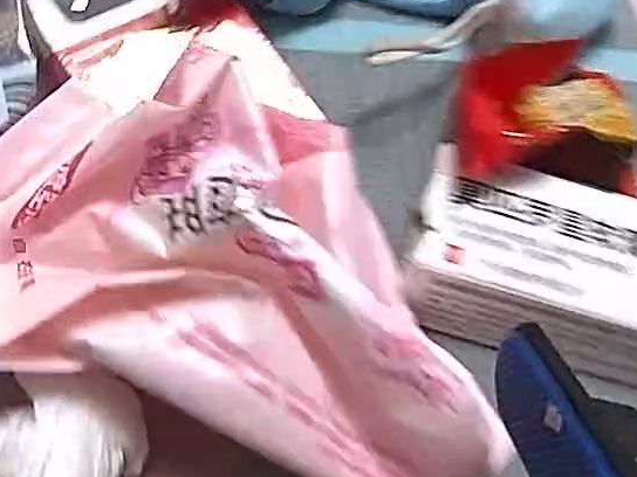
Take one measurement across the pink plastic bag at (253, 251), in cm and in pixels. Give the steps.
True span ~ 6.9 cm
Edges: (191, 414), (304, 118)
Apparent span = sqrt((304 - 191)**2 + (414 - 118)**2) = 317 px
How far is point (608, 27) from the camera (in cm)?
25.3
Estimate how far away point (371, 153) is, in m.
0.216
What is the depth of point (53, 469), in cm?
13.4
